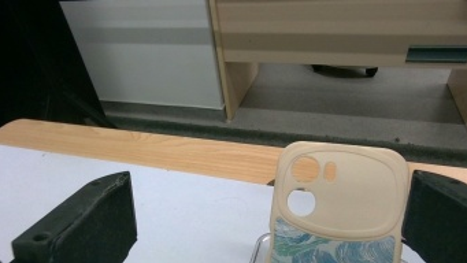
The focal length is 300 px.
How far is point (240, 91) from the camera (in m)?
1.710
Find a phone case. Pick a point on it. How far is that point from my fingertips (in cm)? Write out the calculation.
Where the fingertips would meet: pixel (266, 181), depth ≈ 11.2 cm
Phone case: pixel (333, 240), depth ≈ 18.5 cm
Forward = object depth - fingertip depth = 18.5 - 11.2 = 7.3 cm
Right of the fingertips ≈ 4.7 cm
Down from the fingertips ≈ 4.1 cm
Distance = √(forward² + right² + down²) = √(7.3² + 4.7² + 4.1²) = 9.6 cm
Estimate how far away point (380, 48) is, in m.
1.181
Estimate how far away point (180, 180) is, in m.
0.370
